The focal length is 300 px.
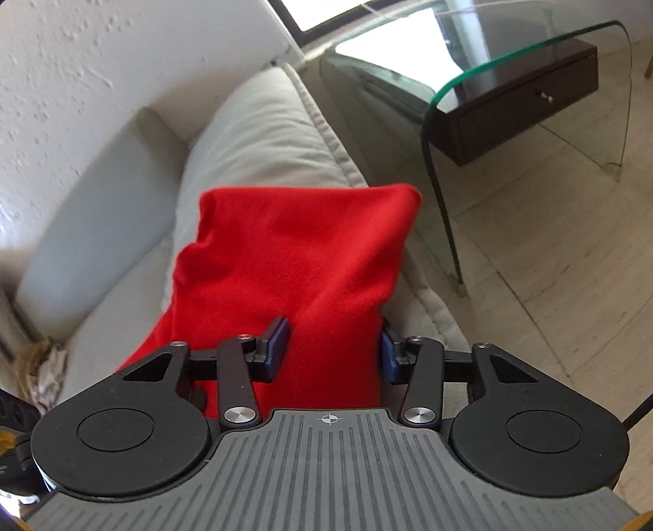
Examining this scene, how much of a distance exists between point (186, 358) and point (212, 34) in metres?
0.686

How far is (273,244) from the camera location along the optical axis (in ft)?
0.614

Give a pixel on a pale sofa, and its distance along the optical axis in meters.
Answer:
[265,134], 0.315 meters

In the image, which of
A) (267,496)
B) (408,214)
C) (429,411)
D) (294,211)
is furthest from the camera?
(294,211)

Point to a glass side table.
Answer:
[531, 45]

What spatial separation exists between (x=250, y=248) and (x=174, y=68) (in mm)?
596

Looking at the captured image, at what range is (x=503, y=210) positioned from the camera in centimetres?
60.9

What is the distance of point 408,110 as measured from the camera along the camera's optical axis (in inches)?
13.60

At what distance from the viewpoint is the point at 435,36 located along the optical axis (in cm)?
38.7

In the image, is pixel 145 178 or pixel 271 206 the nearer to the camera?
pixel 271 206

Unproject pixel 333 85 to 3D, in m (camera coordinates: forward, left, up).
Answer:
(0.609, 0.003, 0.392)

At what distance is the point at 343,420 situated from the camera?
0.058 m

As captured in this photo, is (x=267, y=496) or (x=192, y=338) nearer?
(x=267, y=496)

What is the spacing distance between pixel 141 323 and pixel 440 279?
1.915ft

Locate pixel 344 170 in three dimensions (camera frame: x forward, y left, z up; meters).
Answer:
(0.259, -0.009, 0.078)

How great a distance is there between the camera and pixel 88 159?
0.556m

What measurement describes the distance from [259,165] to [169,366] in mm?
246

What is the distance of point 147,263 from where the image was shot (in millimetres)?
537

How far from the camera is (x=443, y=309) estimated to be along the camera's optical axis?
163 millimetres
